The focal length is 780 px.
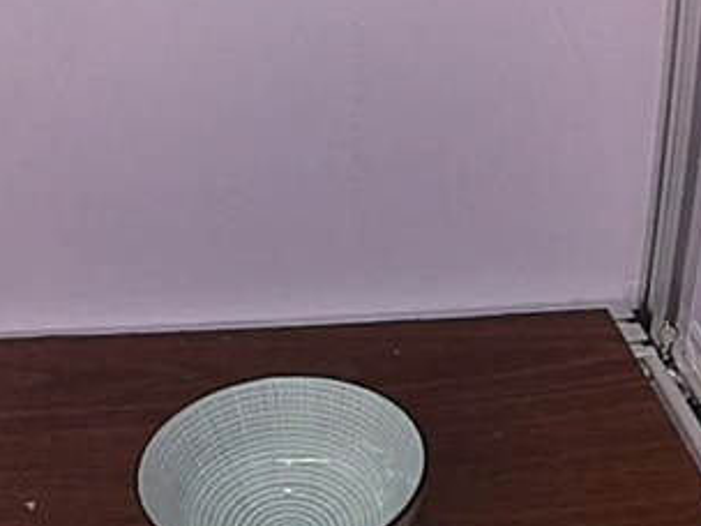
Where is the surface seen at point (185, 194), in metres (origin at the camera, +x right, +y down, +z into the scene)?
(-0.105, -0.043, 0.488)

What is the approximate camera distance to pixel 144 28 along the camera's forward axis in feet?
1.459

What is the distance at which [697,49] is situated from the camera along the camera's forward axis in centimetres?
42.4

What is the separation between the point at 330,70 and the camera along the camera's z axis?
0.456 m

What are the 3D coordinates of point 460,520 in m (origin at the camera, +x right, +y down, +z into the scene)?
(0.047, 0.114, 0.333)

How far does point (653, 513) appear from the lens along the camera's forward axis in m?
0.323

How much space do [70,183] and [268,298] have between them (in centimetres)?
15.1

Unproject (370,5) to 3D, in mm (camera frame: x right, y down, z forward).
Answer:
(9, -149, 439)

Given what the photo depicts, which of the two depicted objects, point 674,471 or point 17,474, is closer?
point 674,471

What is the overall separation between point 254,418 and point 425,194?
21.1cm

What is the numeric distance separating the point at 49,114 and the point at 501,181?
0.289 m

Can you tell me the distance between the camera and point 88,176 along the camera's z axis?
1.584ft

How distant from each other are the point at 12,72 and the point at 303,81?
18.6 cm

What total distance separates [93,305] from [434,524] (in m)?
0.297

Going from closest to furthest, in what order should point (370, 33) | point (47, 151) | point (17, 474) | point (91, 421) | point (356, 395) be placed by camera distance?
1. point (356, 395)
2. point (17, 474)
3. point (91, 421)
4. point (370, 33)
5. point (47, 151)

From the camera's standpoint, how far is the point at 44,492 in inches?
14.27

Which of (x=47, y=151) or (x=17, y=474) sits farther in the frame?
(x=47, y=151)

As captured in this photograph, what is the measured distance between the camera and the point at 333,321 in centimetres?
50.9

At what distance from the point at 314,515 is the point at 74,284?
10.99 inches

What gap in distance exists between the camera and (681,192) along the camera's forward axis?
1.524 ft

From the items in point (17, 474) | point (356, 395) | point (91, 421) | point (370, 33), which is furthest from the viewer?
point (370, 33)

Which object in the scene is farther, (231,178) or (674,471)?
(231,178)

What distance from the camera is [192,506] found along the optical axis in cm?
29.9
